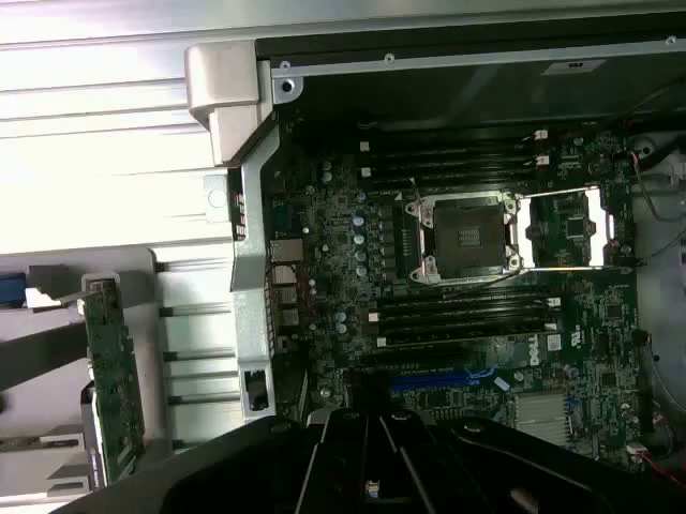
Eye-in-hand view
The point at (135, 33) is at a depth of thirty-six centimetres.
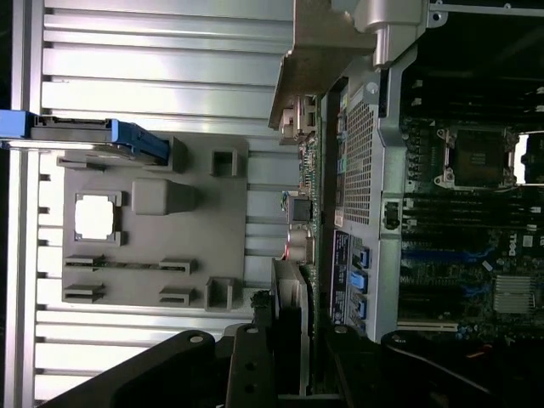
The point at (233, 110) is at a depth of forty centimetres.
